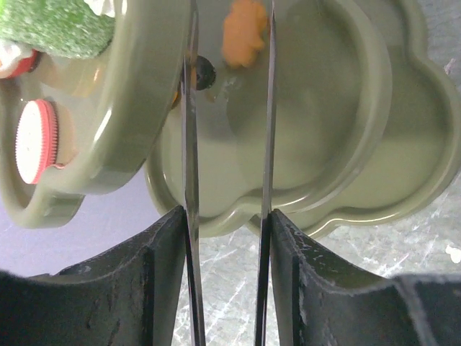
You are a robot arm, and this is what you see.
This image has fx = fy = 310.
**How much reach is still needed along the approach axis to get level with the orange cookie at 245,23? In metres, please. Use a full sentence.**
Ignoring sideways offset, the orange cookie at 245,23 is ahead of the fingertips along the approach axis by 0.129 m.

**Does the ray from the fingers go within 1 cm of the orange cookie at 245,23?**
no

